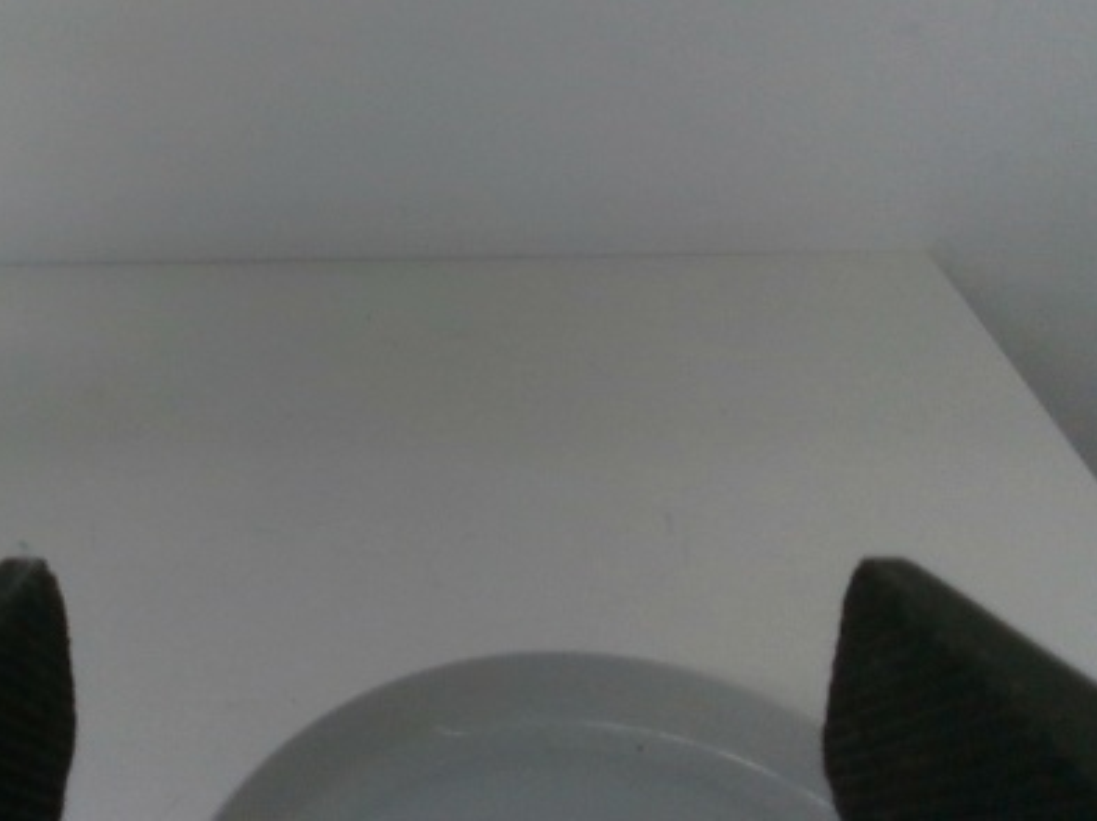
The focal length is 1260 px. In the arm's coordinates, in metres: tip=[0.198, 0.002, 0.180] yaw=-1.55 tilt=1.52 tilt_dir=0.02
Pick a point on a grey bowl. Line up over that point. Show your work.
Grey bowl: at (516, 752)
Spot straight below the gripper: below the picture
Error right in the picture ~ 0.021 m
Error up in the picture ~ 0.173 m
Picture right, in the arm's axes = (cos(yaw), sin(yaw)) = (cos(-1.55), sin(-1.55)) = (0.021, -1.000)
Picture up, in the arm's axes = (-sin(yaw), cos(yaw)) = (1.000, 0.021)
Move = error right * picture right + error up * picture up = 0.021 * (0.021, -1.000) + 0.173 * (1.000, 0.021) = (0.173, -0.017) m
Target = tip + move = (0.198, 0.002) + (0.173, -0.017) = (0.371, -0.015) m
Distance to move = sqrt(0.173**2 + (-0.017)**2) = 0.174 m
Lined up before the move (within 0.02 m)? 0.174 >= 0.02, so no
